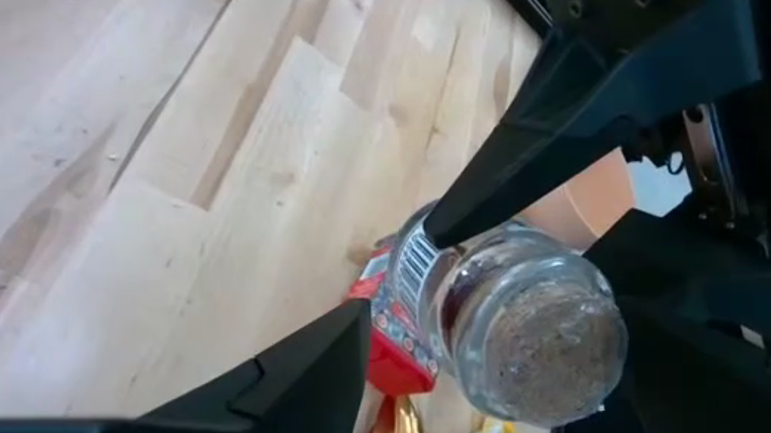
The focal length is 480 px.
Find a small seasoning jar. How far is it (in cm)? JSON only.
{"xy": [507, 299], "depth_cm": 9.0}
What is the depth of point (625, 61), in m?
0.101
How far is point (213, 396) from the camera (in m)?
0.063
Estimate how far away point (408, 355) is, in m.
0.270
